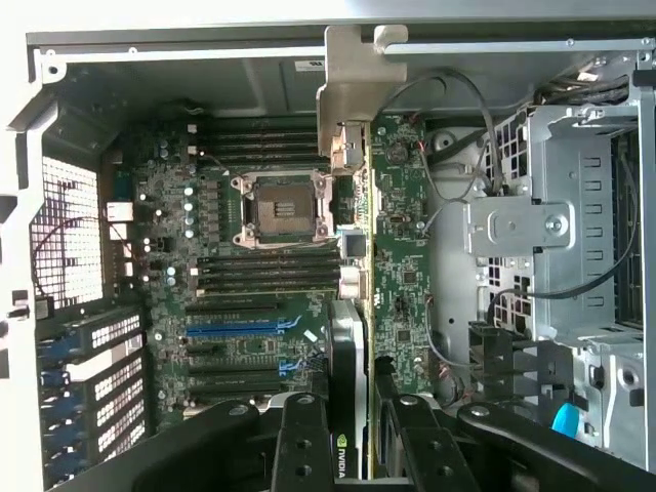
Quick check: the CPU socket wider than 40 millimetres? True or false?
true
